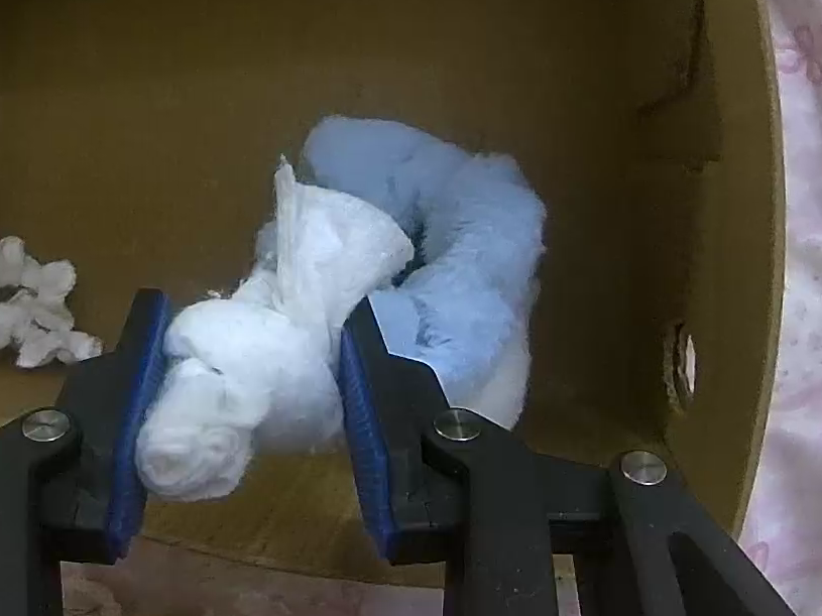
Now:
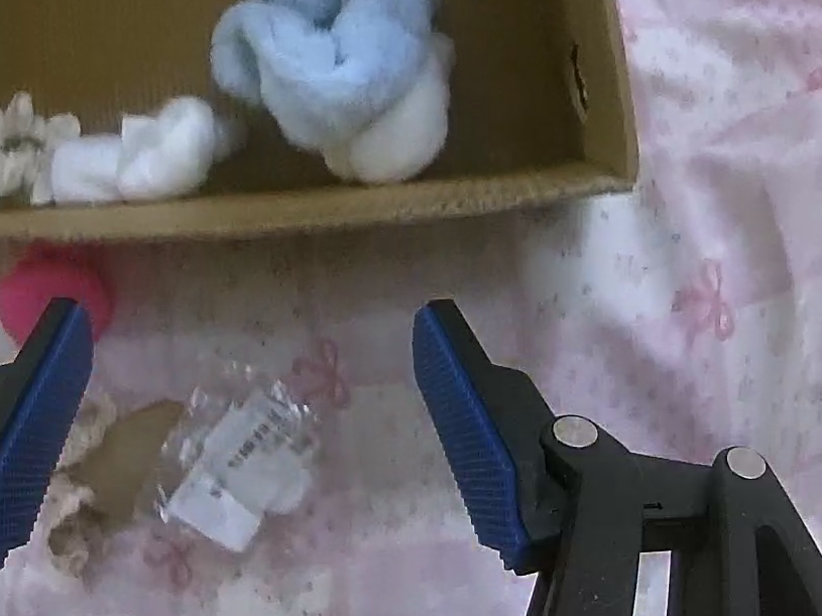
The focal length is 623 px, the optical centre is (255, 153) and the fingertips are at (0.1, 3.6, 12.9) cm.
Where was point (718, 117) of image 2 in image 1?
[799, 367]
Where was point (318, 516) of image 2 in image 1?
out of view
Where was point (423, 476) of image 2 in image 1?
out of view
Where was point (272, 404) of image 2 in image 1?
out of view
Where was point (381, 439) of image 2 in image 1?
out of view
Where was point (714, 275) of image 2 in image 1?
[762, 556]
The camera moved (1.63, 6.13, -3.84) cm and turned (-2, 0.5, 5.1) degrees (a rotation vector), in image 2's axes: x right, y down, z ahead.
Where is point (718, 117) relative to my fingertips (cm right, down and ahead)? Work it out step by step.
Same point in image 1: (799, 367)
Lens distortion: too large to triangulate
Depth by eye ~ 17.6 cm
Right of the camera ~ 16.5 cm
Down from the camera ~ -1.3 cm
Offset = (right, down, depth) - fingertips = (16.5, -1.3, 17.6) - (0.1, 3.6, 12.9) = (16.4, -4.9, 4.7) cm
Would the fingertips close on that exact spot? no
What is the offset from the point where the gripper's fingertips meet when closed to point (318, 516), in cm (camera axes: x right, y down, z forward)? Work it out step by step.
Same point in image 1: out of view, so can't triangulate
Depth by eye ~ 17.8 cm
Right of the camera ~ 2.1 cm
Down from the camera ~ 11.9 cm
Offset = (right, down, depth) - fingertips = (2.1, 11.9, 17.8) - (0.1, 3.6, 12.9) = (2.0, 8.3, 4.9) cm
Would the fingertips close on that exact spot? no
